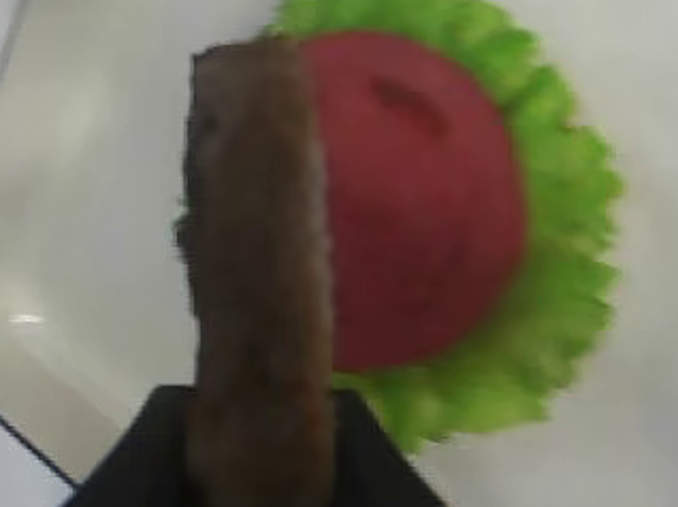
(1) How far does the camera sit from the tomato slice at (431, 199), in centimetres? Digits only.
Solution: 24.0
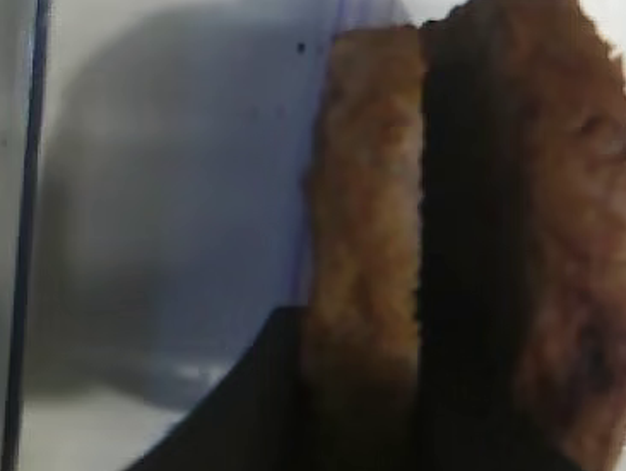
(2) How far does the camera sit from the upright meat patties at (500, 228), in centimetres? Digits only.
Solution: 10.2
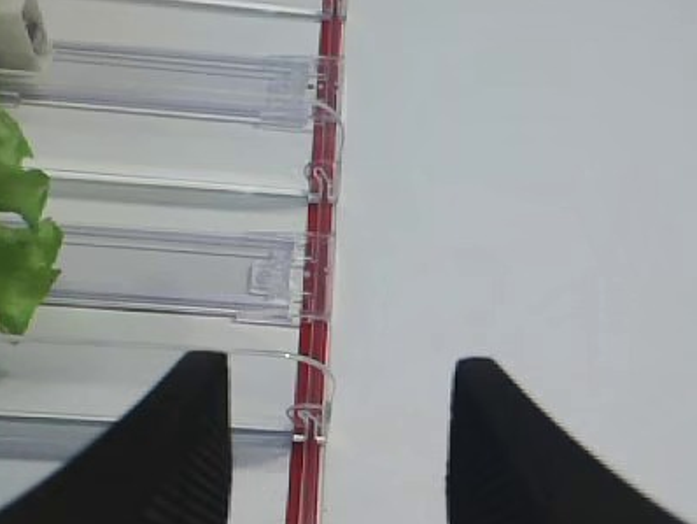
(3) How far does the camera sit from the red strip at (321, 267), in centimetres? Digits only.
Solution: 34.0
